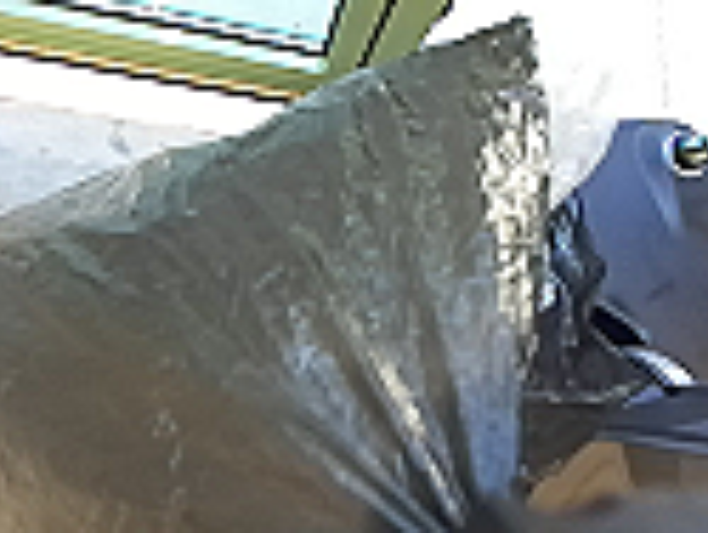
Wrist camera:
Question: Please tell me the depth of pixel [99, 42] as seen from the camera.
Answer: 73.8 centimeters.

